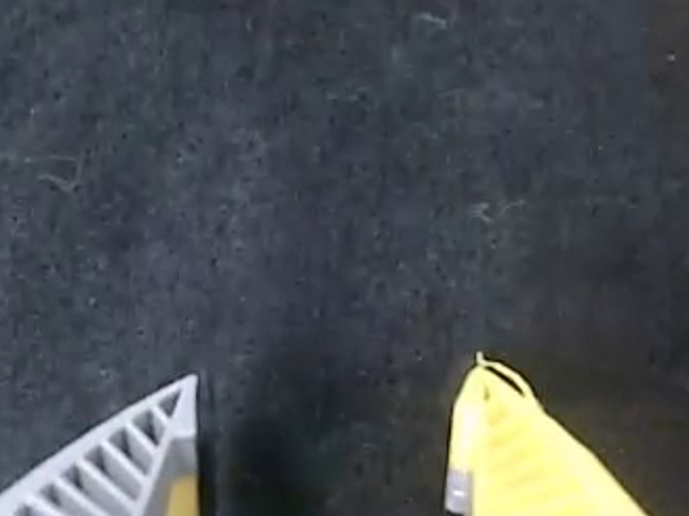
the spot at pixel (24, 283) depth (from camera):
14.1 centimetres.
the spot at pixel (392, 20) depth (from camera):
14.3 centimetres.
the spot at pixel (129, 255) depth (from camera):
14.1 centimetres.
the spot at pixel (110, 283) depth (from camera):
14.1 centimetres.
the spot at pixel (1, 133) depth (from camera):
14.3 centimetres.
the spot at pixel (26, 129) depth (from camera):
14.3 centimetres.
